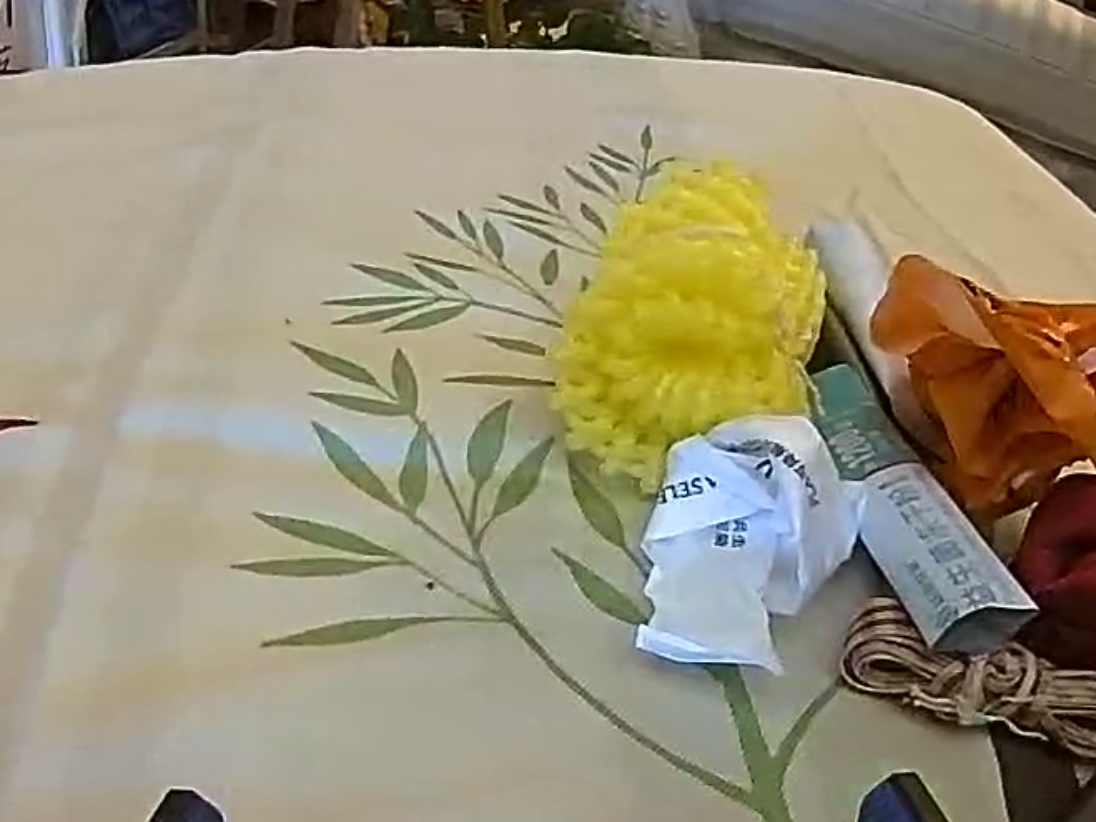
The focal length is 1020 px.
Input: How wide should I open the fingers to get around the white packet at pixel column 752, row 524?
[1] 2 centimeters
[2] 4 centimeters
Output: [2] 4 centimeters
